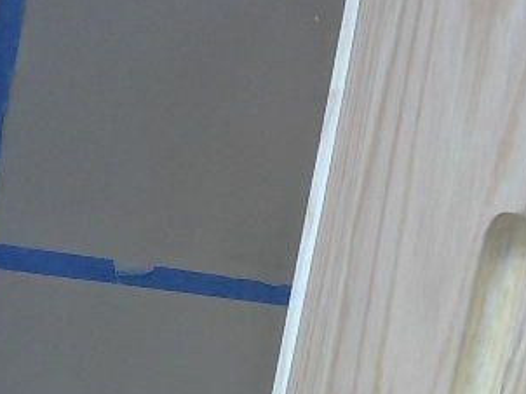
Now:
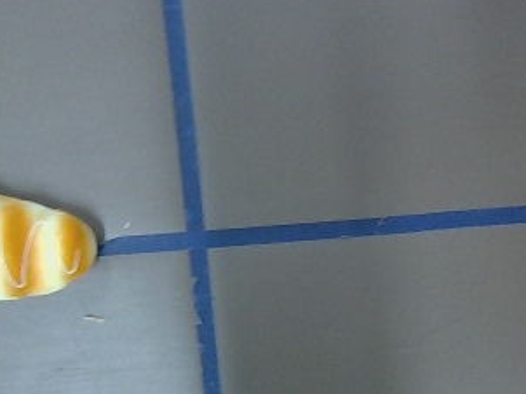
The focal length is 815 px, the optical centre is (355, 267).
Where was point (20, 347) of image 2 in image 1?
out of view
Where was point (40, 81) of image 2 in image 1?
out of view
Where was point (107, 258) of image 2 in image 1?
out of view
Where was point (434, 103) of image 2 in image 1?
out of view
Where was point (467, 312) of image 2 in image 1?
out of view
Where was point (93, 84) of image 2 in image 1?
out of view
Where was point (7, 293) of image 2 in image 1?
out of view
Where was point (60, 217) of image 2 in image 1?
out of view
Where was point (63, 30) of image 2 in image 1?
out of view
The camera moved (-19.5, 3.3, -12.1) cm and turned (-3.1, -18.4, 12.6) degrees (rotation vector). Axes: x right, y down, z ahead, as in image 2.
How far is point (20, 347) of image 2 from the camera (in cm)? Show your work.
In image 1: out of view, so can't triangulate
Depth ≈ 43.4 cm
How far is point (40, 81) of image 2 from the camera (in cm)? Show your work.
In image 1: out of view, so can't triangulate
Depth ≈ 41.4 cm
